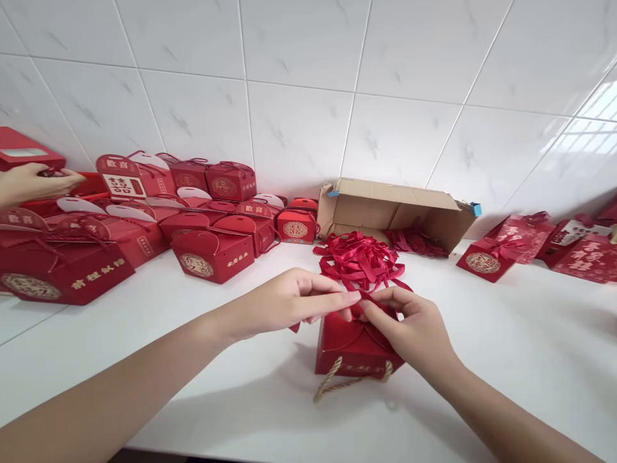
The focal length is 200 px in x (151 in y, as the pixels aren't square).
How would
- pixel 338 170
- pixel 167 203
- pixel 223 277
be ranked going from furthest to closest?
pixel 338 170
pixel 167 203
pixel 223 277

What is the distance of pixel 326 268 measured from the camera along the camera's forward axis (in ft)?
1.411

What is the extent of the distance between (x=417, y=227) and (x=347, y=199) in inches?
9.97

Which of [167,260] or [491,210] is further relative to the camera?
[491,210]

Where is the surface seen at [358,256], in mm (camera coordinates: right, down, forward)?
(109, 71, 427)

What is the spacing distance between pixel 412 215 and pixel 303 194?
0.350 metres

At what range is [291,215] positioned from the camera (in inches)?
20.04

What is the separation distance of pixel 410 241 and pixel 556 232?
0.429 meters

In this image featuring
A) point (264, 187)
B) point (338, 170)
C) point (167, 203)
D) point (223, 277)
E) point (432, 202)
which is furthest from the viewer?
point (264, 187)

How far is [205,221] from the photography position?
0.453m

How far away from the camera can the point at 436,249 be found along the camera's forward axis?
500 mm

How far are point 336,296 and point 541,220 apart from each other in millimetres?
643

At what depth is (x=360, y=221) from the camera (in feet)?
2.149

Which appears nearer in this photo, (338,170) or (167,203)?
(167,203)

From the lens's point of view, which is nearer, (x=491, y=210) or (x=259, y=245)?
(x=259, y=245)

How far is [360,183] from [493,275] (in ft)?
1.403

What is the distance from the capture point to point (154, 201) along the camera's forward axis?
0.520 meters

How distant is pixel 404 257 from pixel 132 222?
58.6cm

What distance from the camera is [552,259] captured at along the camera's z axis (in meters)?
0.489

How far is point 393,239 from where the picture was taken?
0.559m

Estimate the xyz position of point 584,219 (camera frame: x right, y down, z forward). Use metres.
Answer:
(0.739, -0.043, 0.448)

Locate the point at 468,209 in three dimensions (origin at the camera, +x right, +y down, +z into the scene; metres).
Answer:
(0.381, -0.070, 0.438)

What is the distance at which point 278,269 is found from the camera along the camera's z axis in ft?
1.445
